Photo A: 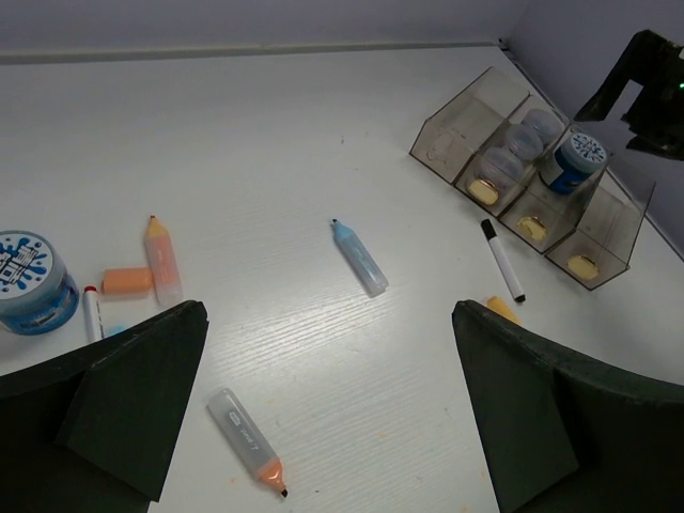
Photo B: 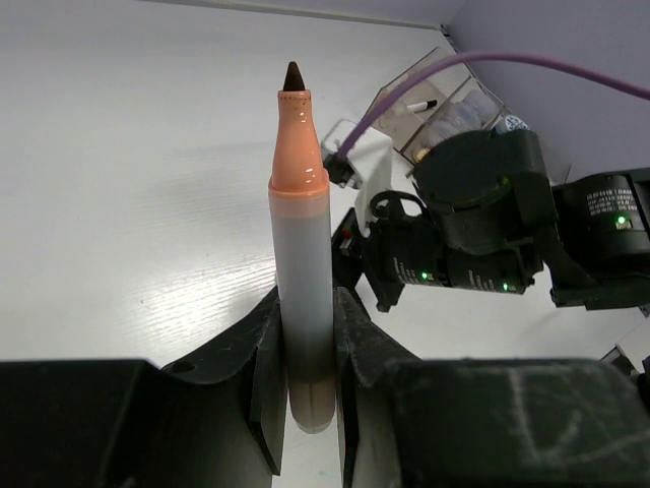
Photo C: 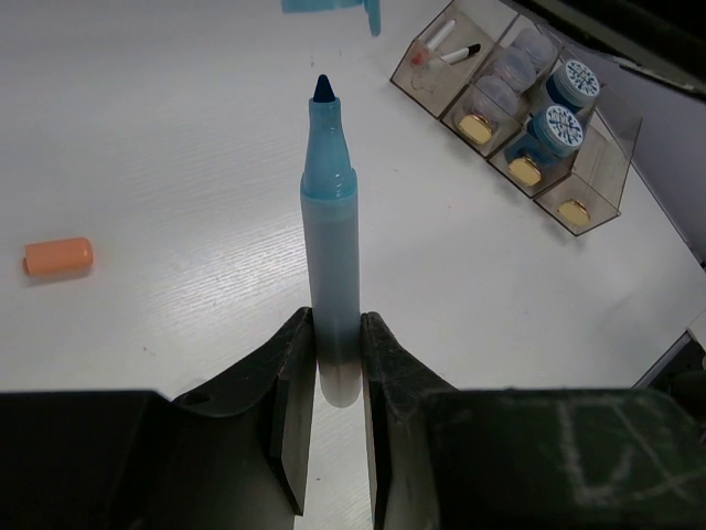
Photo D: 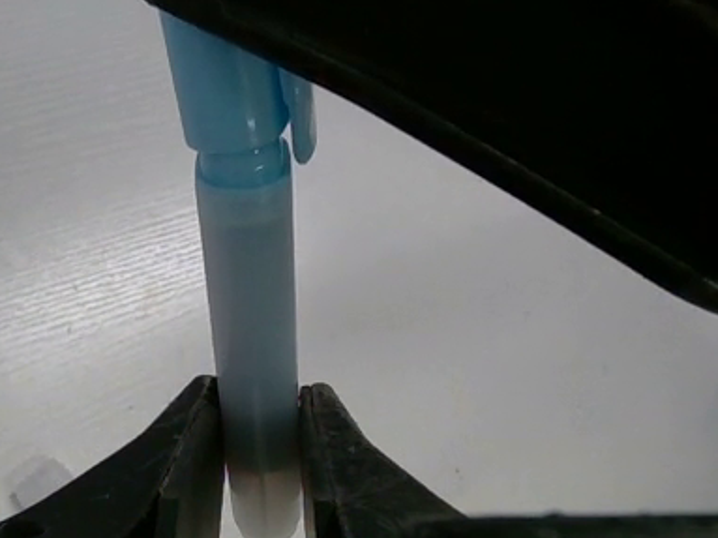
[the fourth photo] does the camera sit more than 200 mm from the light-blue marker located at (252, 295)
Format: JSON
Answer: {"estimate": false}
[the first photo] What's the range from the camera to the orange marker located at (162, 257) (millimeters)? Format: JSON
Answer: {"estimate_mm": 408}
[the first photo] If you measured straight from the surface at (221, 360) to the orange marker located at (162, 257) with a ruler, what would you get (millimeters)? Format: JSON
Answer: {"estimate_mm": 118}
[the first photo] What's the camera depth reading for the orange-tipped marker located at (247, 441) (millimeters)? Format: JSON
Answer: {"estimate_mm": 348}
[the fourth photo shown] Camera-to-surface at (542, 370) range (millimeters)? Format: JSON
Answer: {"estimate_mm": 466}
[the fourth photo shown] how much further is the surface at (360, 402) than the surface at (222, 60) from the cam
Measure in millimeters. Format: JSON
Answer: {"estimate_mm": 298}
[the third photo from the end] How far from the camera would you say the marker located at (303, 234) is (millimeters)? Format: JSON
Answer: {"estimate_mm": 92}
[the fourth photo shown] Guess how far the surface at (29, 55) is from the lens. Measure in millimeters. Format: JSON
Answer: {"estimate_mm": 376}
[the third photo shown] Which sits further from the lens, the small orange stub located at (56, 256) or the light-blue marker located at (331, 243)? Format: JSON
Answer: {"estimate": "small orange stub"}
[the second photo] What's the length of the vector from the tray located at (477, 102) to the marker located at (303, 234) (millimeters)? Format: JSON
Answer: {"estimate_mm": 683}
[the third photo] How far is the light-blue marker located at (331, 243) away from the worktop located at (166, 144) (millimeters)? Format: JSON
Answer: {"estimate_mm": 338}
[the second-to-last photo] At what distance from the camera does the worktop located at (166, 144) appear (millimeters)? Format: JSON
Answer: {"estimate_mm": 385}
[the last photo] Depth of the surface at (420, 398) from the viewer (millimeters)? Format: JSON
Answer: {"estimate_mm": 415}
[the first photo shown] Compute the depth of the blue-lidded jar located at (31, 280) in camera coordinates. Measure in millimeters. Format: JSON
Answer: {"estimate_mm": 308}
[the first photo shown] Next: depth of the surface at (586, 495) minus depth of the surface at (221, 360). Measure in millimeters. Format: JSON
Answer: {"estimate_mm": -314}
